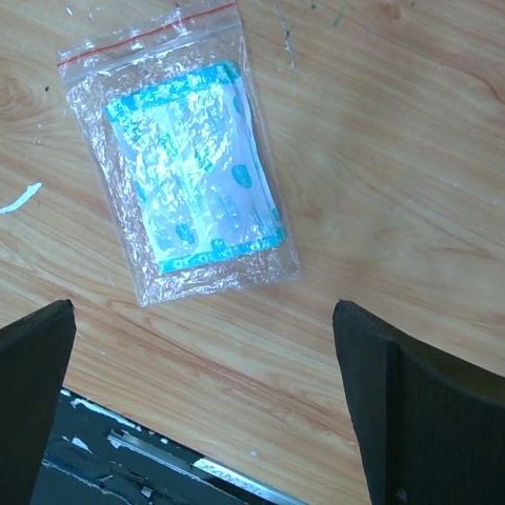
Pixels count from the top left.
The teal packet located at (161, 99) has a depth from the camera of 0.21 m.
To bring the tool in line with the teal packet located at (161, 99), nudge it left.
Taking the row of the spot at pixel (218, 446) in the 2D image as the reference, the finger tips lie above it.
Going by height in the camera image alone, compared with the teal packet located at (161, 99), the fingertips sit lower.
